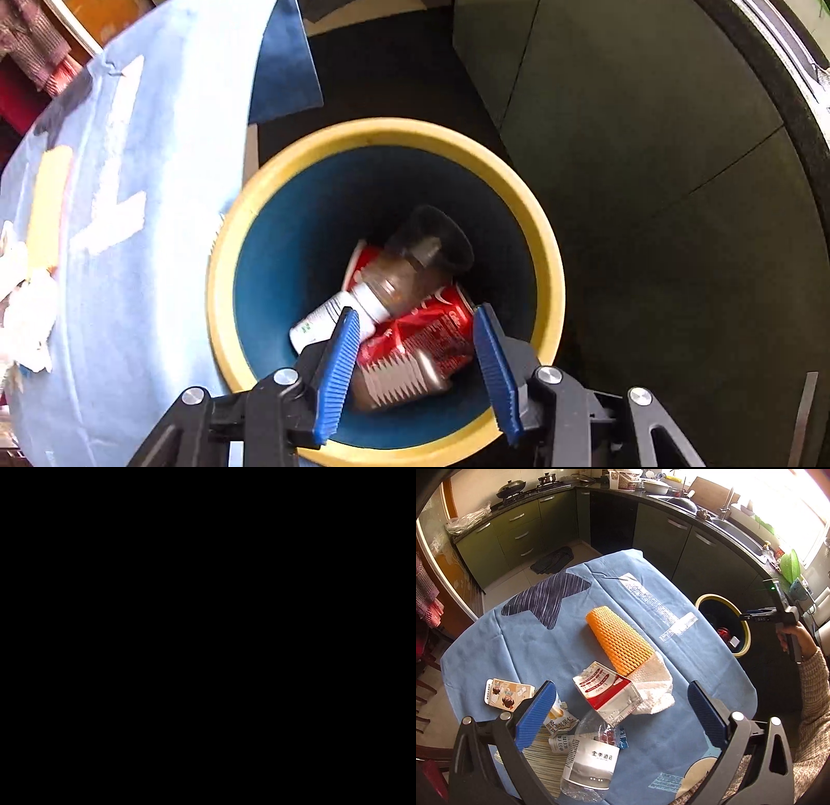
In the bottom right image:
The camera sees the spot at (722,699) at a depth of 10.4 in.
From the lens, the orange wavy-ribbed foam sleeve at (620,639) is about 11.0 in away.
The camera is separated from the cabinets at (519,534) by 40.6 in.
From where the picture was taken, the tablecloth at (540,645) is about 11.4 in away.
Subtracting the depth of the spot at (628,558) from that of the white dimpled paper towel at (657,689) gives -6.8 in.
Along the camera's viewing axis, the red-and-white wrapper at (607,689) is 7.0 in out.
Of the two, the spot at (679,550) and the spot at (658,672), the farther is the spot at (679,550).
